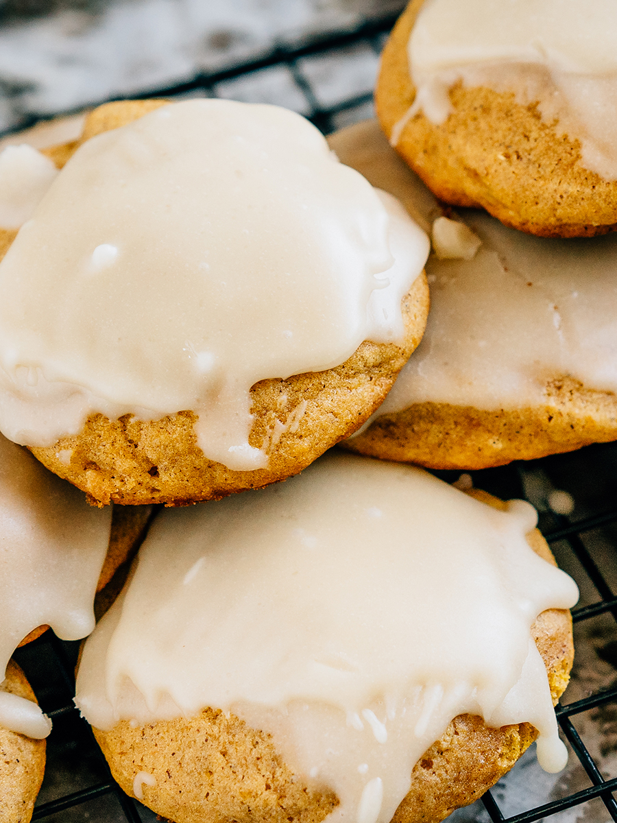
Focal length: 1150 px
Query: Guess how far the baked cookie crust at 273,407 is from the lens. [centimeters] Roughly is fine.
Result: 18 centimeters
Query: What's the range from the camera to point 299,581 (centimeters)? Roughly is fine.
Result: 19 centimeters
Query: What is the Euclidean distance between the baked cookie crust at 273,407 and point 487,606 (centimeters)? Roughly is fine.
Result: 5 centimeters
Query: What distance separates point 330,659 from the camera (centimeters)? Roughly is fine.
Result: 18 centimeters
Query: Please give distance of point 299,581 from point 550,581. [centimeters] Roughly is fine.
Result: 5 centimeters
